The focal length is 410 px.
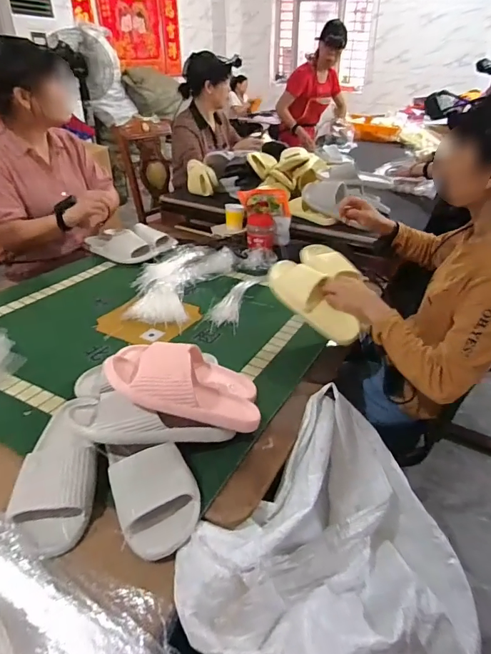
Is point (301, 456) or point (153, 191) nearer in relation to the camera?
point (301, 456)

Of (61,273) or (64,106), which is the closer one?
(61,273)

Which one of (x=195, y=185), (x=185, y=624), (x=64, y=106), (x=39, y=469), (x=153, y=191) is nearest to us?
(x=185, y=624)

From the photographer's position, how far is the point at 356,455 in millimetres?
841

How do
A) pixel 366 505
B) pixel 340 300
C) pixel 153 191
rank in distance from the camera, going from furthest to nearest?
1. pixel 153 191
2. pixel 340 300
3. pixel 366 505

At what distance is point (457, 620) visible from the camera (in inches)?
31.68

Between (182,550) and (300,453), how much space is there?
0.828ft

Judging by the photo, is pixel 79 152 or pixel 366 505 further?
pixel 79 152

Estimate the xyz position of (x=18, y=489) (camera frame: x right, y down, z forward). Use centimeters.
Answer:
(-32.0, 23.0, 64.4)

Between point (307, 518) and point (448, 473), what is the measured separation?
3.778ft

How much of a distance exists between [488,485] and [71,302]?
5.571ft

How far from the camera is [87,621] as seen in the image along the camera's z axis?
517 mm

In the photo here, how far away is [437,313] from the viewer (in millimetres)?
931

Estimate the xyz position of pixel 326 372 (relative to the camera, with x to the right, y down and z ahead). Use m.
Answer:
(0.195, 0.105, 0.964)

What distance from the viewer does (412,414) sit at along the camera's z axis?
105.0 centimetres

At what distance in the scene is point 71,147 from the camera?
159.7 centimetres

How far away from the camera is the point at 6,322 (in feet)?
3.637

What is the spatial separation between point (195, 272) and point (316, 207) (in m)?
0.549

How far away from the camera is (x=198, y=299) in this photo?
4.002ft

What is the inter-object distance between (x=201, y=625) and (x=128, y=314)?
744 mm

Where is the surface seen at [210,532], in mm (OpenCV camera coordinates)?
(-43, 280, 593)

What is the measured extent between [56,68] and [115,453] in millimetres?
1391

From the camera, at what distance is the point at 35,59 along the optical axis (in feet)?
4.565
